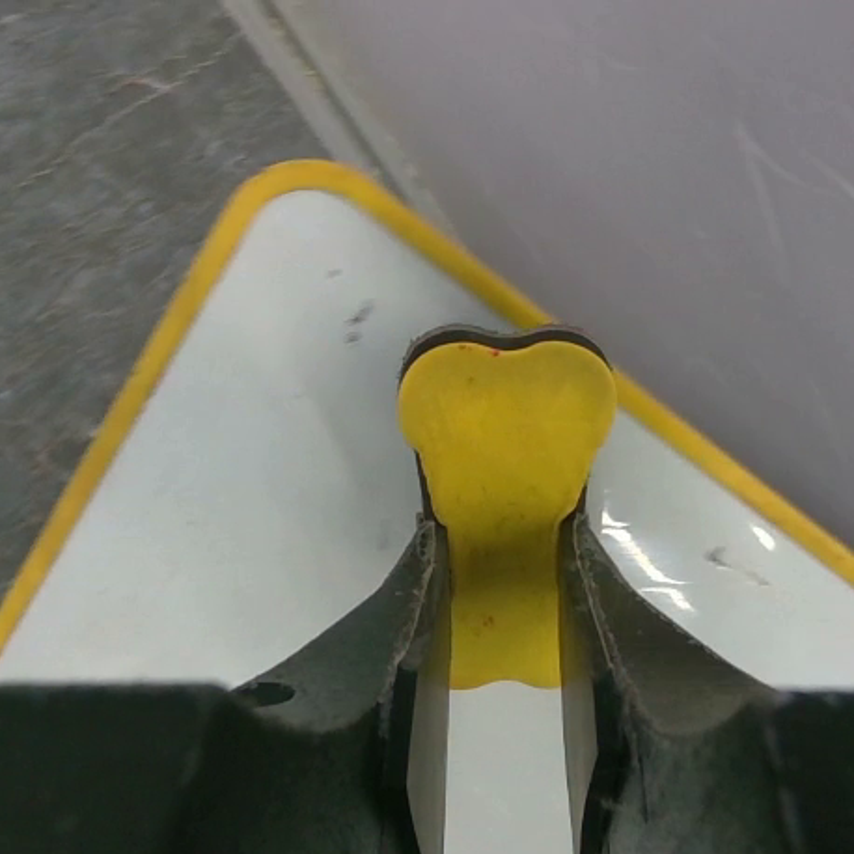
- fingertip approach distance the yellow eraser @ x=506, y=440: 7 mm.
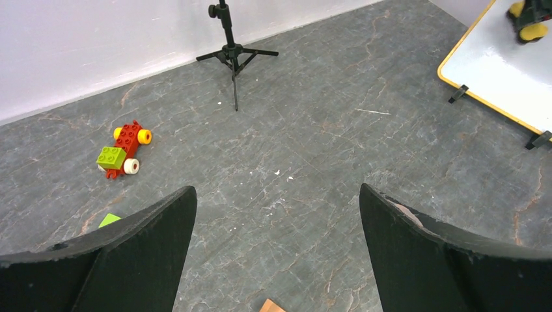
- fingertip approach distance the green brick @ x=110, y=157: 212 mm.
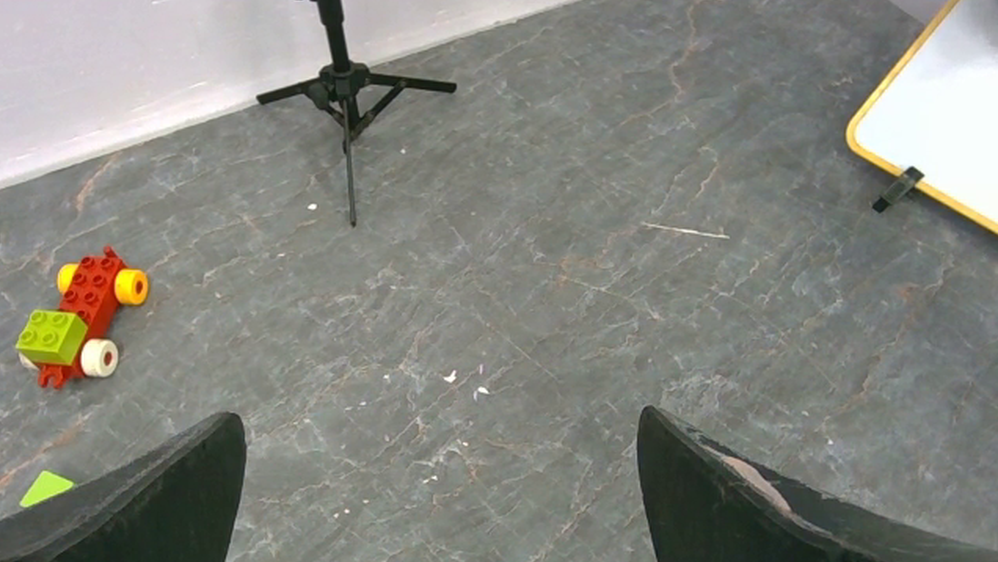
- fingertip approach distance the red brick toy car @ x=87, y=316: 247 mm.
